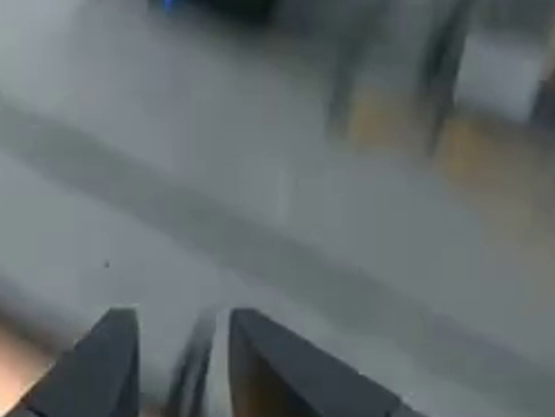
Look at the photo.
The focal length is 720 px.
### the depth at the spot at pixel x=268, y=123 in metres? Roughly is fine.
The depth is 2.5 metres.

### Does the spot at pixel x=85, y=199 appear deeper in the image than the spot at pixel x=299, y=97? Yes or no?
no

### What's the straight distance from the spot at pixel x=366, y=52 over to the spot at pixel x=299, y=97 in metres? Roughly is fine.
About 0.3 metres, straight-line.

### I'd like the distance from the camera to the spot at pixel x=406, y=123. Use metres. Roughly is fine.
About 2.8 metres.

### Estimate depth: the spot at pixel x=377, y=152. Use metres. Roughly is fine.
Approximately 2.6 metres.

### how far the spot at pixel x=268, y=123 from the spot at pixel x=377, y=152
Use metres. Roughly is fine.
My estimate is 0.4 metres.

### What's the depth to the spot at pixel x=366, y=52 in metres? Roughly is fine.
Roughly 2.9 metres.

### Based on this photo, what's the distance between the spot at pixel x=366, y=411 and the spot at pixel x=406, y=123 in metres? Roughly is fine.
Somewhere around 2.8 metres.

